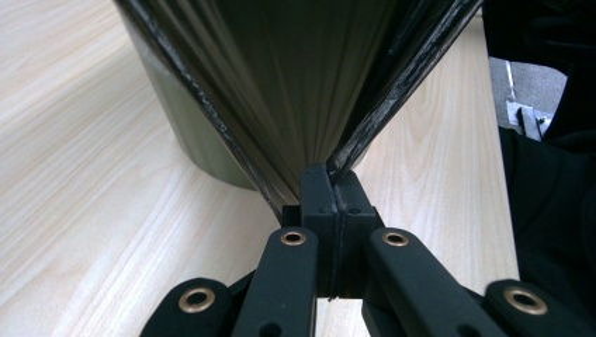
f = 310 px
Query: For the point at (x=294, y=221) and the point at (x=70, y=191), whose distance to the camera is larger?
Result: point at (x=70, y=191)
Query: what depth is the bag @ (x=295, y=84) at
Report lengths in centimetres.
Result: 10.5
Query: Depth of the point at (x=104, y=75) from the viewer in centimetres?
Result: 27.4
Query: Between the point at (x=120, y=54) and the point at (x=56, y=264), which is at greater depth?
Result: point at (x=120, y=54)
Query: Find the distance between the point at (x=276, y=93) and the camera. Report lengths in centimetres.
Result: 10.9
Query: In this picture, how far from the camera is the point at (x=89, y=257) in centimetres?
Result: 17.1
